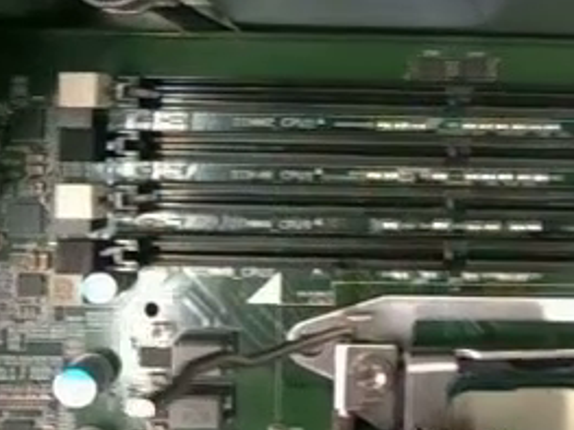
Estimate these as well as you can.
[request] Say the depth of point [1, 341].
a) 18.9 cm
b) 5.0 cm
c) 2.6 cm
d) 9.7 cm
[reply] a
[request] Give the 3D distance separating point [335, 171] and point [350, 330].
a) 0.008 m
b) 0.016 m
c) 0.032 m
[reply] c
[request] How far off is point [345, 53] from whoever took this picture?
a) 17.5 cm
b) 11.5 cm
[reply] a
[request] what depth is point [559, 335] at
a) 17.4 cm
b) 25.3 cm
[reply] a
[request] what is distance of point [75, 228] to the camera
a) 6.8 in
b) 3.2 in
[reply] a
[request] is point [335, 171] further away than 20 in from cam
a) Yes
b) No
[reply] b
